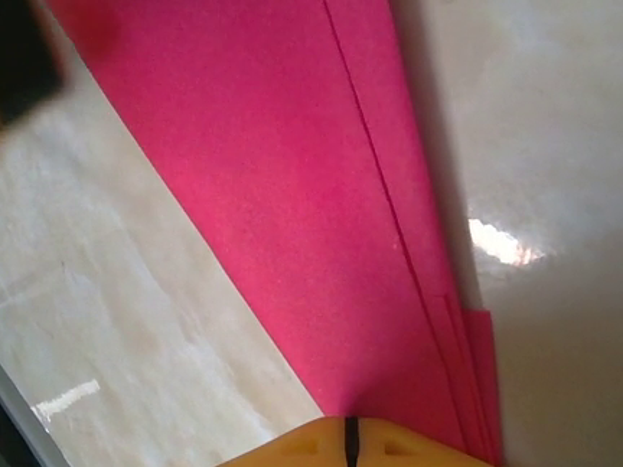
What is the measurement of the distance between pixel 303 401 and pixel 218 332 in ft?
0.082

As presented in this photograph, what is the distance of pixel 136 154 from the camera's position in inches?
4.81

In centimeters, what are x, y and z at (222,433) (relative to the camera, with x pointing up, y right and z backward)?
(-4.5, -2.0, -12.9)

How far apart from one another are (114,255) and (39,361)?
0.096m

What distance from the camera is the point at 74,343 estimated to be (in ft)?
0.596

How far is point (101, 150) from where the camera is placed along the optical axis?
0.133m

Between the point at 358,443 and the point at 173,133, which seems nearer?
the point at 358,443

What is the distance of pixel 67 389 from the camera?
0.201 metres

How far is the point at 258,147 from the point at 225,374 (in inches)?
2.17

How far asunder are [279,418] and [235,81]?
0.064 metres

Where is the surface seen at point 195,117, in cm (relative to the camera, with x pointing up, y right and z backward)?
(1.9, -1.9, -9.7)

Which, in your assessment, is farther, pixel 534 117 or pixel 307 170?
pixel 307 170

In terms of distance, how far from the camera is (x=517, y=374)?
70 mm

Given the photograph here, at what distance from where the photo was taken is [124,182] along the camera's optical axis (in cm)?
12.9

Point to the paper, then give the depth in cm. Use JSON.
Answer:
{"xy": [280, 143], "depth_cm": 8.4}

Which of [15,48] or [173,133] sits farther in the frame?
[173,133]

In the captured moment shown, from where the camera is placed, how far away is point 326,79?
74 mm

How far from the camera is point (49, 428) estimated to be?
23.1 cm
